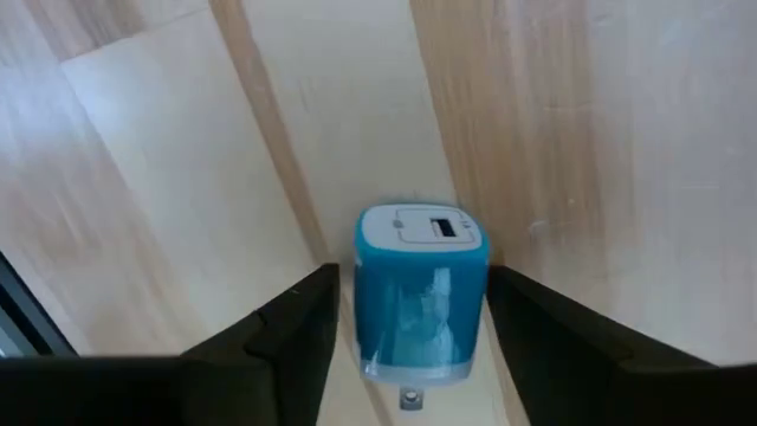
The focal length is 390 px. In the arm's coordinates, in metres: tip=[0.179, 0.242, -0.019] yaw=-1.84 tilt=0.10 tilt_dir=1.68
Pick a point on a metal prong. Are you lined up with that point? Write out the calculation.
Metal prong: pixel (408, 398)
Spot straight below the gripper: (416, 281)
Gap right in the picture ≈ -0.001 m
Gap up in the picture ≈ -0.013 m
Picture right, in the arm's axes = (cos(yaw), sin(yaw)) = (cos(-1.84), sin(-1.84)) = (-0.266, -0.964)
Picture up, in the arm's axes = (-sin(yaw), cos(yaw)) = (0.964, -0.266)
Move = gap right × picture right + gap up × picture up = -0.001 × (-0.266, -0.964) + (-0.013) × (0.964, -0.266) = (-0.012, 0.004) m
New position = tip + move = (0.179, 0.242) + (-0.012, 0.004) = (0.167, 0.246) m
Length of the move = √((-0.012)² + 0.004²) = 0.013 m
Lined up (within 0.02 m)? 0.013 < 0.02, so yes
